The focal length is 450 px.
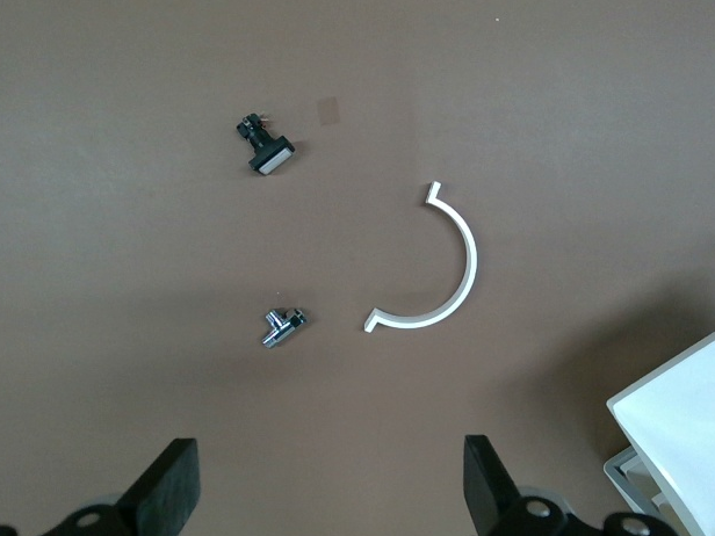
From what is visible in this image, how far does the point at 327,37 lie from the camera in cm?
51.2

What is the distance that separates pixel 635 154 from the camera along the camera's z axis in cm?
52.4

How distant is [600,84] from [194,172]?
19.04 inches

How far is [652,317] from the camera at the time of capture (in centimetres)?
55.1

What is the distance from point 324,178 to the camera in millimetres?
534

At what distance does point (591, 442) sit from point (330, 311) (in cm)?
38.2

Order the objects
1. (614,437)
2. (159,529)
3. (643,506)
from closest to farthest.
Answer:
(159,529) → (643,506) → (614,437)

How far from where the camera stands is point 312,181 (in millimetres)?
535

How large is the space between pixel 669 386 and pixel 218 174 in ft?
1.71

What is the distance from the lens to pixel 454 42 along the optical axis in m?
0.51

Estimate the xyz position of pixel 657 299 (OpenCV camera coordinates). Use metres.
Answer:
(0.371, 0.040, 0.547)

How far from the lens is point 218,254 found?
0.55 meters

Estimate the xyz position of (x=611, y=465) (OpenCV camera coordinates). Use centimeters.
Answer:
(32.5, 25.4, 56.3)

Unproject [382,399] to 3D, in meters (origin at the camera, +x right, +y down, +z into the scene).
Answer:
(0.032, 0.169, 0.572)

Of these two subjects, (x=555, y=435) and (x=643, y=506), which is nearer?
(x=643, y=506)

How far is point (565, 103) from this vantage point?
20.39 inches

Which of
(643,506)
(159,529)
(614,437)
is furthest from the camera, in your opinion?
(614,437)

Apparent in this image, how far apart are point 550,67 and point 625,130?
0.375 feet

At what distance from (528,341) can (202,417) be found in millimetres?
428

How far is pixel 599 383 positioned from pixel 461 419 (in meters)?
0.18

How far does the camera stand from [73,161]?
0.54 meters

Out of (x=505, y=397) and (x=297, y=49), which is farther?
(x=505, y=397)

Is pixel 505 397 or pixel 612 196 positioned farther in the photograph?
pixel 505 397
